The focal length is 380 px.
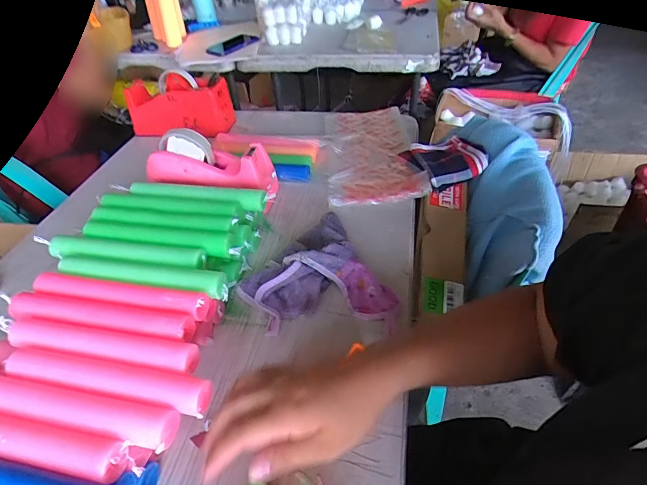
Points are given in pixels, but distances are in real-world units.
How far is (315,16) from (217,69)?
350 mm

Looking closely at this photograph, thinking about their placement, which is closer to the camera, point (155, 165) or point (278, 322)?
point (278, 322)

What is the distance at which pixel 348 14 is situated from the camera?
1141 millimetres

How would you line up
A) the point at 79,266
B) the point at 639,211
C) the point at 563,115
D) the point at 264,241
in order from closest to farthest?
the point at 79,266
the point at 264,241
the point at 639,211
the point at 563,115

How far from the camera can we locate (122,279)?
1.358ft

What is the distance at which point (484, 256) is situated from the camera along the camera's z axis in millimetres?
559

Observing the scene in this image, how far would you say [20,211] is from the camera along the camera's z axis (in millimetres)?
1112

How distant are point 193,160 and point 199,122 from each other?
228 millimetres

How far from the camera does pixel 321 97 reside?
6.881 ft

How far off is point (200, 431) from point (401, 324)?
0.769 feet

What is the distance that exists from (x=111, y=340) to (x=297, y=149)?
0.433 metres

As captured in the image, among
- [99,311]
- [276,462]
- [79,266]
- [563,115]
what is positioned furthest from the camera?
[563,115]

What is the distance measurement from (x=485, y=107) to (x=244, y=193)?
1160mm

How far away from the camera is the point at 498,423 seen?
0.496 metres

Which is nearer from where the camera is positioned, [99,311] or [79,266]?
[99,311]

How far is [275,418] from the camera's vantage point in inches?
10.76

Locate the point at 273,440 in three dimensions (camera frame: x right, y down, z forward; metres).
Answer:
(-0.035, 0.141, 0.271)

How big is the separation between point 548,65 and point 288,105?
3.981ft

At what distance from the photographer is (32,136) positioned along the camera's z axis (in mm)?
985

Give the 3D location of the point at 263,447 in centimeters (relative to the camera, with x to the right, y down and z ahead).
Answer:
(-4.2, 14.5, 27.0)

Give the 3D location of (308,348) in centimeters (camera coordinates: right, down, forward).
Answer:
(-1.7, 11.6, 41.5)

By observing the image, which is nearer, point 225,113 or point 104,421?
point 104,421

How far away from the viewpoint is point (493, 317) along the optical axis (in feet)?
1.082
